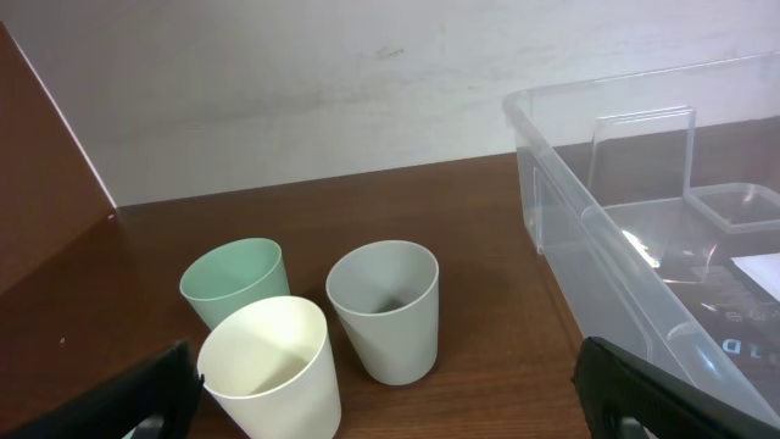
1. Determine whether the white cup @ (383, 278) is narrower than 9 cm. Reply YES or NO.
YES
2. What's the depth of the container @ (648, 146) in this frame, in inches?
Looks like 15.5 in.
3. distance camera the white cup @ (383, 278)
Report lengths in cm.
Roughly 31.0 cm from the viewpoint.
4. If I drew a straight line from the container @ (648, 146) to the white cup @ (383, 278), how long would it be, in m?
Approximately 0.304 m.
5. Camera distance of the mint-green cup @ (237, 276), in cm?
About 34.5 cm.
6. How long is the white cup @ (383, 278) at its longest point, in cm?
Approximately 10.1 cm.
